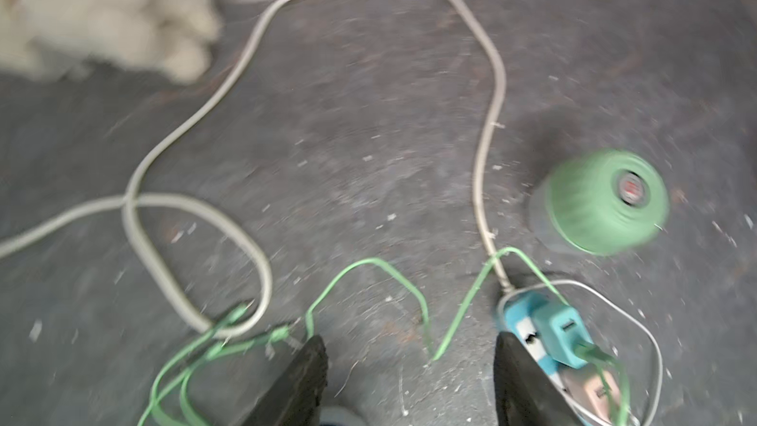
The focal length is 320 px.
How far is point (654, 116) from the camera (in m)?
0.44
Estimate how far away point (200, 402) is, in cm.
28.3
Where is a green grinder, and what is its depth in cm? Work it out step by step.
Location: (599, 205)
Endpoints: (581, 157), (613, 253)
Size in the image = √((613 − 581)² + (253 − 157)²) = 101 px
Physical size ≈ 8.5 cm
Distance = focal length × physical size ÷ size in the image = 320 × 8.5 ÷ 101 = 26.9 cm
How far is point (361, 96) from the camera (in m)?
0.39
